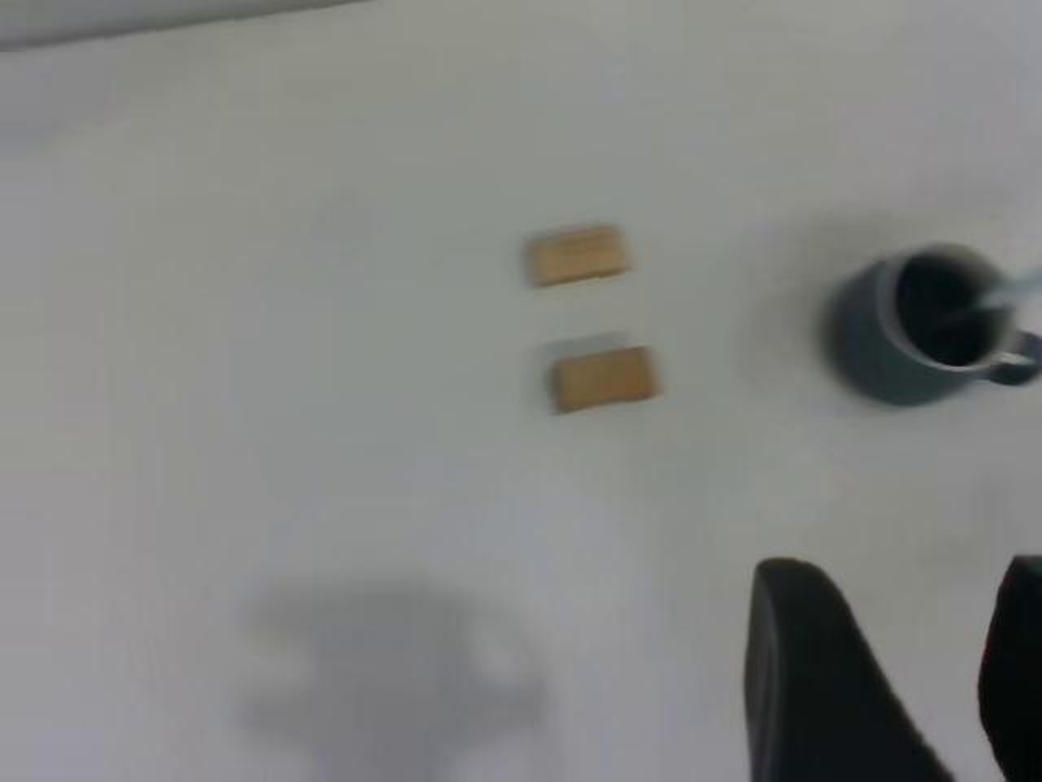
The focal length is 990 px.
Question: Grasp planning: width of the block at pixel <616, 375>? No need to be exact.
Answer: That'd be about 31 millimeters.

Question: How long is the block at pixel <616, 375> at its longest point? No need to be exact.
Answer: around 62 millimeters

Question: I'd like to know the distance between the block at pixel <616, 375> and the cup at pixel <909, 341>. No need to be exact.
Answer: roughly 180 millimeters

Question: Find the depth of the block at pixel <616, 375>. No need to be exact.
Answer: It's roughly 615 millimeters from the lens.

